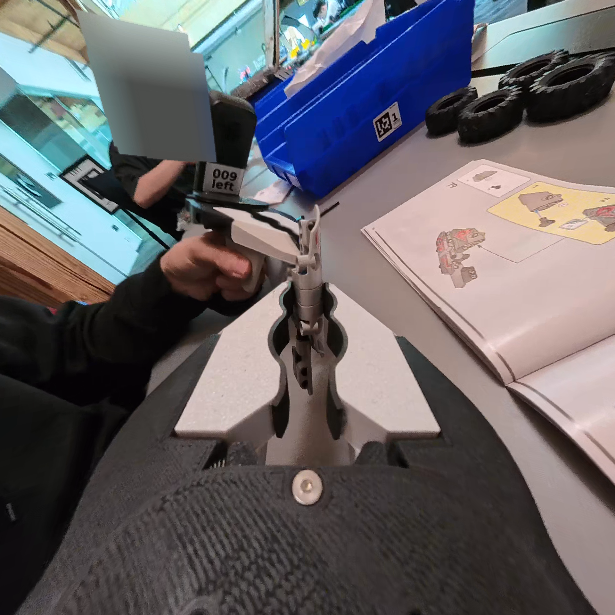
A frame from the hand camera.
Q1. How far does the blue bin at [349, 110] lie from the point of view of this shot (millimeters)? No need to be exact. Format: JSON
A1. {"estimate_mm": 324}

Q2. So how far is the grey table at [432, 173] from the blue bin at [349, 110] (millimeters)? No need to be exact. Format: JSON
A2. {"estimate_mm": 139}

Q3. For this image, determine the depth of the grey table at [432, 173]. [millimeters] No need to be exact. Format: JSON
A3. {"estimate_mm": 279}

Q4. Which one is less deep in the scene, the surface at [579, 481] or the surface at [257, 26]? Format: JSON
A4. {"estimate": "surface at [579, 481]"}

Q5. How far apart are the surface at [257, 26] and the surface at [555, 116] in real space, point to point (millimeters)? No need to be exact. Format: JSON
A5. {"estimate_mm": 6300}

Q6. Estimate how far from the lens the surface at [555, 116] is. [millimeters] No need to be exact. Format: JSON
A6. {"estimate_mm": 229}

